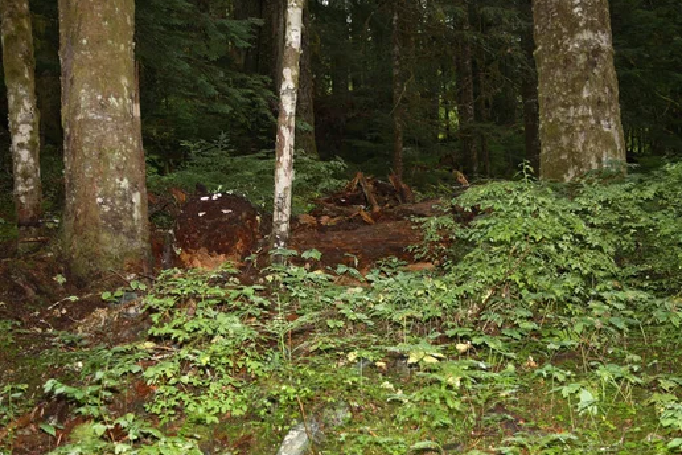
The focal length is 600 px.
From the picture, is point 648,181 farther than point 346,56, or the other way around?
point 346,56

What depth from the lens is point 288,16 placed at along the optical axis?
258 inches

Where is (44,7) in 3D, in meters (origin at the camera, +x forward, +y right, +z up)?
(9.75, -4.91, 3.64)

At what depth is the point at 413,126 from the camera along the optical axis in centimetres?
1606

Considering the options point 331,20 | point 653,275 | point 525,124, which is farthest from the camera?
point 331,20

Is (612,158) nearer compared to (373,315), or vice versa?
(373,315)

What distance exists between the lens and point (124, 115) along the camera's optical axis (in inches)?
233

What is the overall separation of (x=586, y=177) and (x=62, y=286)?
17.0ft

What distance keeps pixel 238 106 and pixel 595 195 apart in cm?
785

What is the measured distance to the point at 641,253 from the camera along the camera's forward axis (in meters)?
5.39

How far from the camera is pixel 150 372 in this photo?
3.86 m

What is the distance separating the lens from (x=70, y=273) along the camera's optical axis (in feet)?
19.0

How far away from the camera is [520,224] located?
4.63 m

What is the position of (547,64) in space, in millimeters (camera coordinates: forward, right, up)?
(6623, 2253, 1781)

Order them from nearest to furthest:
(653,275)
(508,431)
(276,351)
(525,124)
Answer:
(508,431) < (276,351) < (653,275) < (525,124)

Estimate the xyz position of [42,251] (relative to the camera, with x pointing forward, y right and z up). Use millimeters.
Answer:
(6064, -3063, -252)

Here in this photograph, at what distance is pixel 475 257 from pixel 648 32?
571 inches

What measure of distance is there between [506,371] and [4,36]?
22.1ft

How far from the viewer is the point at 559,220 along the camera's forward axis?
4905 mm

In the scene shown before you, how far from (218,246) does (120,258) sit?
1277 millimetres

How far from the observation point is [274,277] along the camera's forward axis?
16.7 feet

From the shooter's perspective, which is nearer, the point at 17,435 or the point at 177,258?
the point at 17,435

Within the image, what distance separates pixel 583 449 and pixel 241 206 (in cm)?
477
